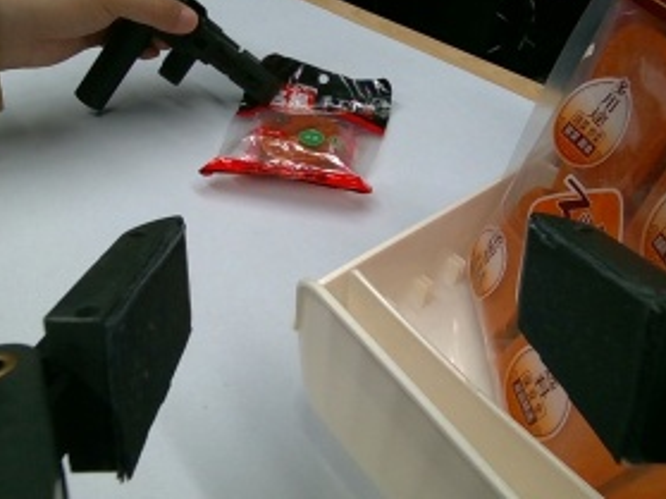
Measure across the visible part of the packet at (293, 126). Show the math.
Real span ≈ 11.1 cm
Opposite edges: (236, 113), (375, 146)
Apparent span = √((375 − 236)² + (146 − 113)²) = 143 px
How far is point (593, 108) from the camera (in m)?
0.200
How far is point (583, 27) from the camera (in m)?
0.223
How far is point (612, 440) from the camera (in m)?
0.074
